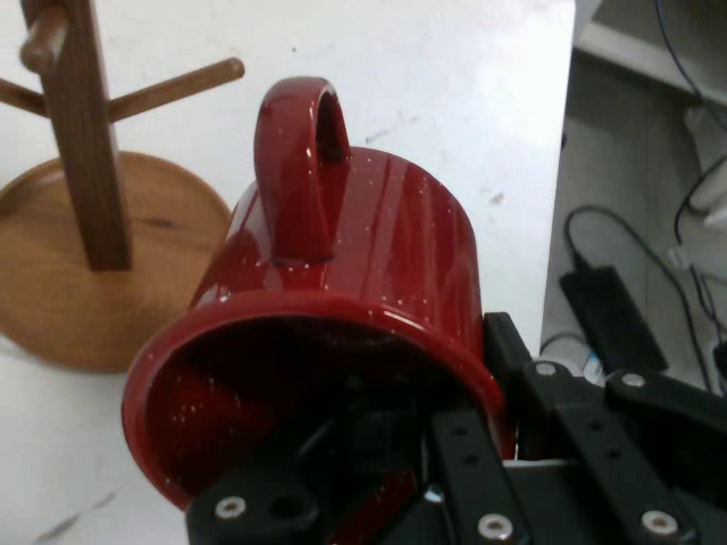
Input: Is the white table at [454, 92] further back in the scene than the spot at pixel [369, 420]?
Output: yes
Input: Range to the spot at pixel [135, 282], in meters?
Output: 0.397 m
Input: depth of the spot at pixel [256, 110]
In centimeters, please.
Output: 51.6 cm
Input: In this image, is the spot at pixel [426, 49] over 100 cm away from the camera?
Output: no
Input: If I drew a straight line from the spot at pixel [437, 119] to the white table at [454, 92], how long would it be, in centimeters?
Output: 3.8 cm
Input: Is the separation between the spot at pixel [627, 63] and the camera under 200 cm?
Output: yes
